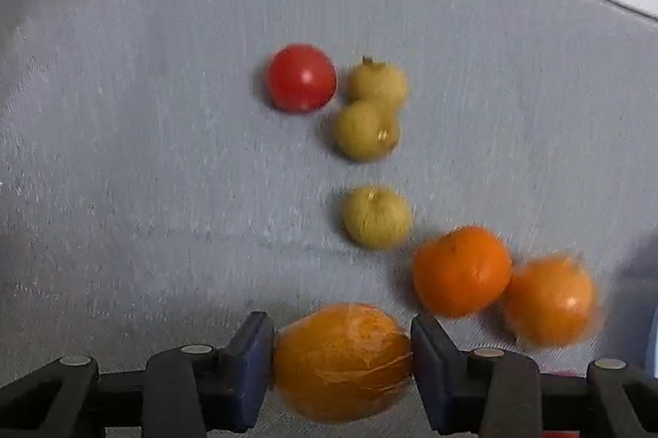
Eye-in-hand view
how wide the small yellow-green fruit near (379,219) is?
[a] 2.8 centimetres
[b] 5.6 centimetres
=> [a]
I'm curious how wide the red tomato near (300,77) is.
[a] 5.8 centimetres
[b] 3.2 centimetres
=> [b]
Tell me the distance from the viewpoint to the plastic-wrapped orange near (342,365).
[a] 13.0 centimetres
[b] 21.5 centimetres
[c] 4.8 centimetres
[d] 7.9 centimetres
=> [a]
Say how far the small yellow fruit near (375,81) is from the small yellow-green fruit near (379,219).
[a] 3.5 centimetres
[b] 1.7 centimetres
[c] 7.1 centimetres
[d] 14.2 centimetres
=> [c]
